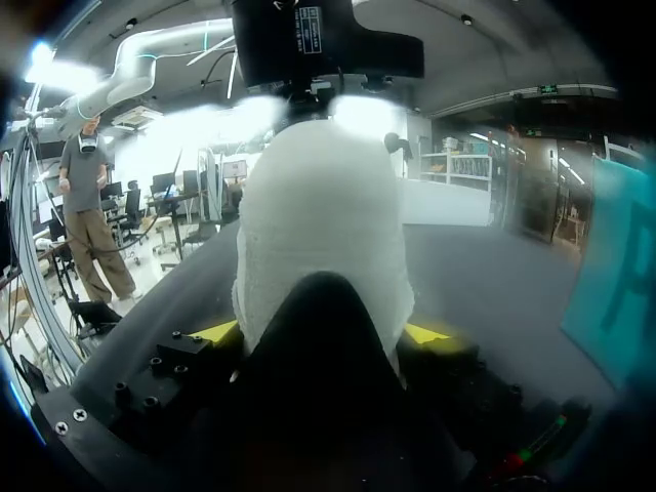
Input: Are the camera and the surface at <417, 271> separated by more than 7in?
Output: Yes.
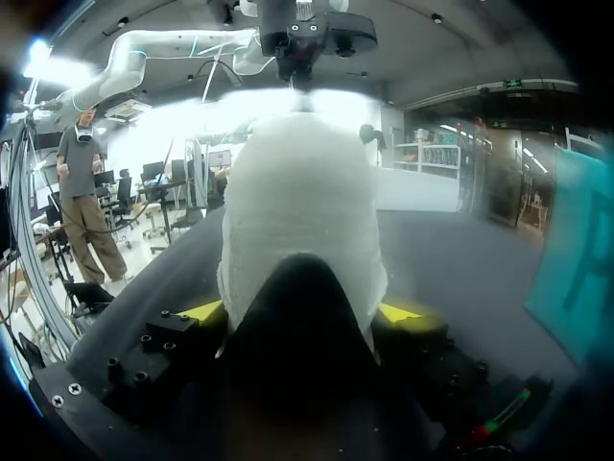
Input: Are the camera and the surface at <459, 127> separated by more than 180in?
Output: No.
